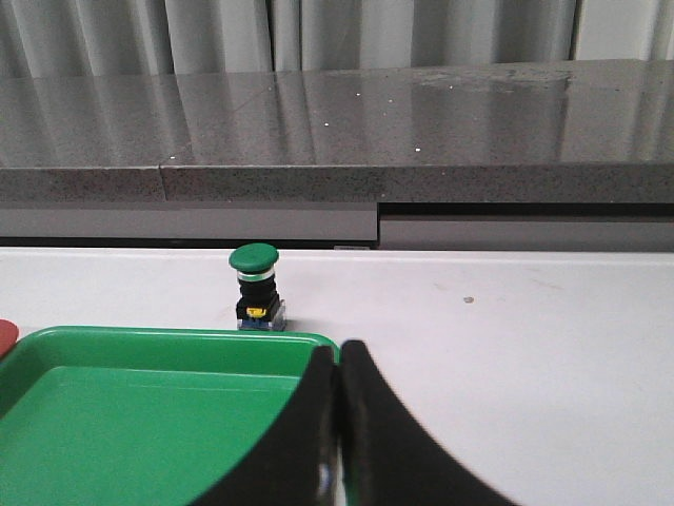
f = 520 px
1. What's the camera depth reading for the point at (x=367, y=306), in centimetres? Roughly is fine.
46
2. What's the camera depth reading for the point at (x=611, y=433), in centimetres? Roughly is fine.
33
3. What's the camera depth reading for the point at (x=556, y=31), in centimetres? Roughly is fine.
108
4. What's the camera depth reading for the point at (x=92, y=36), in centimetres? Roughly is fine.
115
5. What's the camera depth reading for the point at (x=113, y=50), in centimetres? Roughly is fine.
118
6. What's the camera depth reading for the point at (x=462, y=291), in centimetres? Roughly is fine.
48
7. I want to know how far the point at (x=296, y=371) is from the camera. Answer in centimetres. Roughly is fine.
38
